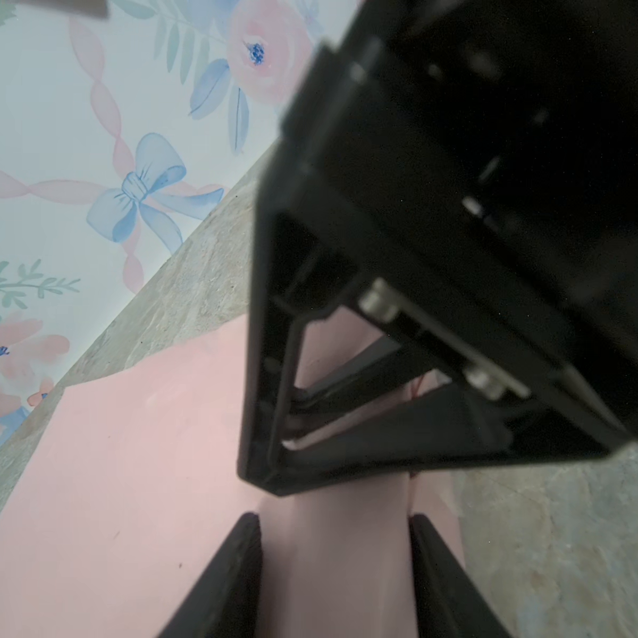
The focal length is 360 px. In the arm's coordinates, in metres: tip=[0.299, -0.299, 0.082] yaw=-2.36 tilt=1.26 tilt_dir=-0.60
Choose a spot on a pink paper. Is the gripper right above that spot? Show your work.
Pink paper: pixel (131, 497)
Going straight down, the gripper lands at: (334, 533)
Gap right in the image ≈ -0.084 m
Gap up in the image ≈ 0.022 m
Image right, in the arm's axes = (cos(yaw), sin(yaw)) = (cos(-2.36), sin(-2.36)) = (-0.710, -0.704)
Image up, in the arm's axes = (-sin(yaw), cos(yaw)) = (0.704, -0.710)
Move = gap right × image right + gap up × image up = -0.084 × (-0.710, -0.704) + 0.022 × (0.704, -0.710) = (0.075, 0.044) m
Goal = tip + move = (0.299, -0.299) + (0.075, 0.044) = (0.374, -0.255) m
Distance to move = √(0.075² + 0.044²) = 0.087 m
Lined up (within 0.02 m)? 0.087 ≥ 0.02, so no
